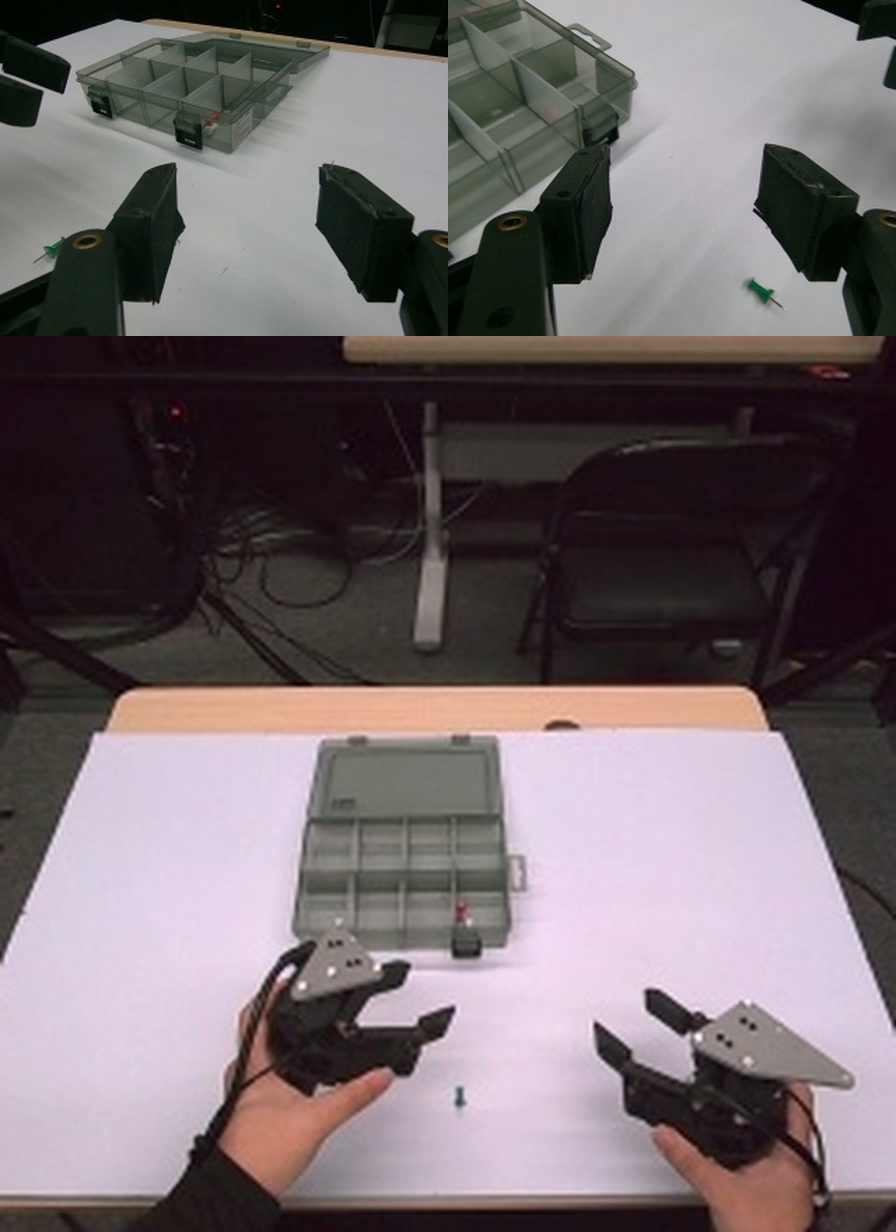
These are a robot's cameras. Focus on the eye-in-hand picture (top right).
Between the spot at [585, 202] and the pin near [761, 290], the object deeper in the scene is the pin near [761, 290].
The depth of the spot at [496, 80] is 19 centimetres.
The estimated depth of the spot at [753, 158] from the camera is 23 centimetres.
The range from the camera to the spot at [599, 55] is 21 centimetres.
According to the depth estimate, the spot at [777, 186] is 9 centimetres from the camera.
